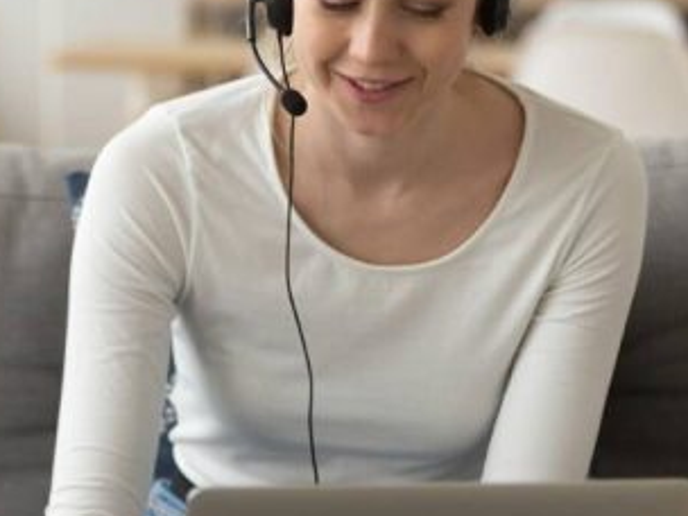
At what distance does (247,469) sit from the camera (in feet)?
7.41

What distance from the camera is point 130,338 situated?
208 cm

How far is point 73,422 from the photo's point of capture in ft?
6.69

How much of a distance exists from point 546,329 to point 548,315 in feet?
0.04

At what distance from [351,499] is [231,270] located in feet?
1.83

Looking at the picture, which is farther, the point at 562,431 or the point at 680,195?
the point at 680,195

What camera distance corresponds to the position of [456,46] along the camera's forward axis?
2070 millimetres

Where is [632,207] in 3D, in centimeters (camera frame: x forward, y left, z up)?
(223, -25, 4)

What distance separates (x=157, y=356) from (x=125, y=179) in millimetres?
165

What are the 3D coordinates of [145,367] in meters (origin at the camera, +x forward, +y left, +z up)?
(2.07, 0.16, -0.09)

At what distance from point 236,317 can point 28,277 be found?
389mm

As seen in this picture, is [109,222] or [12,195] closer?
[109,222]

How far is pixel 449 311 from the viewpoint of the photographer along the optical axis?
2.19 meters

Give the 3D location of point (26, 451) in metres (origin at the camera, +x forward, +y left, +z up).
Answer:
(2.52, 0.31, -0.19)

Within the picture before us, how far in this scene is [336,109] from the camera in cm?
209

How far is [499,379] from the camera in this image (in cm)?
219

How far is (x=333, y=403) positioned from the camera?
2.19 metres

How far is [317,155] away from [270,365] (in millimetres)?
187

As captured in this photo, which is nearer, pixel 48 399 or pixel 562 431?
pixel 562 431

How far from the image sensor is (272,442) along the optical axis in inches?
88.3

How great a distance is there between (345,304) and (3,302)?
1.52 feet
